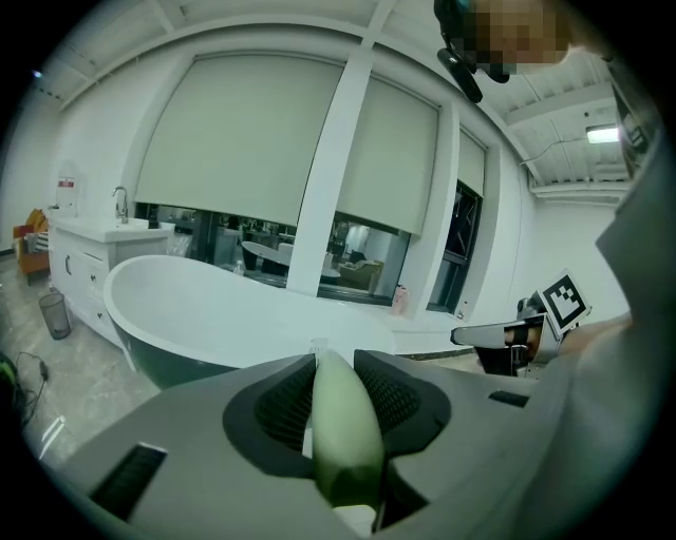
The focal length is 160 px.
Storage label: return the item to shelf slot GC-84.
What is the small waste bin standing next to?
The white cabinet with drawers
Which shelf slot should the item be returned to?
Slot GC-84
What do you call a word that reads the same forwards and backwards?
A word that reads the same in both directions is called a palindrome.
Between the bathtub near (x=201, y=307) and the spot at pixel (x=357, y=312), how far is it? Answer in a sentence.
As the crow flies, the spot at pixel (x=357, y=312) to the bathtub near (x=201, y=307) is 90.6 centimeters.
Measure how far the spot at pixel (x=237, y=295) and the spot at pixel (x=352, y=252) are from each other. Answer in a sentence.
Taking depth into account, the spot at pixel (x=237, y=295) and the spot at pixel (x=352, y=252) are 93.2 centimeters apart.
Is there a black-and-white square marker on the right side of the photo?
Yes, a square marker with a black-and-white pattern is on the right.
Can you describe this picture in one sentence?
A wide fisheye view from a gripper holding a pale green object shows a bright room with a freestanding tub, a white vanity and large windows with blinds partly down.
